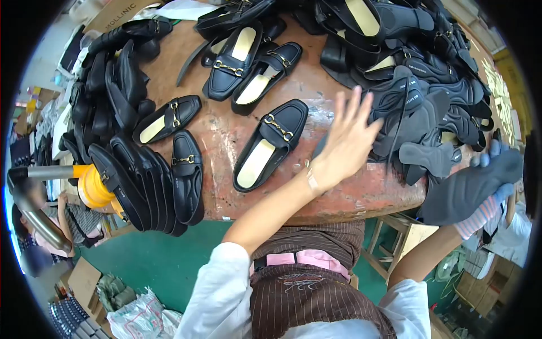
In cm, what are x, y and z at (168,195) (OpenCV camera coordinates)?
(-26.0, 5.3, 38.3)

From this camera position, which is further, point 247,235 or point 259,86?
point 259,86

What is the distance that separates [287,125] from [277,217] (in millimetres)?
194

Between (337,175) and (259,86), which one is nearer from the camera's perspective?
(337,175)

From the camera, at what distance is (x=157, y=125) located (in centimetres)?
42.6

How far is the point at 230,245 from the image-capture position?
0.893ft

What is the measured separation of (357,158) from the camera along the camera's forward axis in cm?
24.4

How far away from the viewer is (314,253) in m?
0.389

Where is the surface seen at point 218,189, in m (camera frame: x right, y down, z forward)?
(-0.133, 0.038, 0.422)

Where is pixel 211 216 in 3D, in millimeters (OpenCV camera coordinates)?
(-157, 109, 428)

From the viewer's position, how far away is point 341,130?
0.846ft

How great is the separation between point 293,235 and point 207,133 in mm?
348

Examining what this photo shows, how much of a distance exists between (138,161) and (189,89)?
25.5 centimetres

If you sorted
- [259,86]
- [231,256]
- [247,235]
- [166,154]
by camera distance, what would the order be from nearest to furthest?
[231,256]
[247,235]
[259,86]
[166,154]

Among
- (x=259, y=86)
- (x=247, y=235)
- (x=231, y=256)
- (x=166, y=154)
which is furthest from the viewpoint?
(x=166, y=154)

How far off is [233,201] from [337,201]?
0.826 feet

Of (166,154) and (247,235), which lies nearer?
(247,235)

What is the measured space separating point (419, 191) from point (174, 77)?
2.663 ft

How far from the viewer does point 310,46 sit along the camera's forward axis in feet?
1.234

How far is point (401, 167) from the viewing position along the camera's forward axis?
1.193ft

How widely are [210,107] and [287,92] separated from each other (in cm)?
20.2

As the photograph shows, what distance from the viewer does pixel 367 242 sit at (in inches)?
37.18

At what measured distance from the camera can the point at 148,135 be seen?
0.422 m
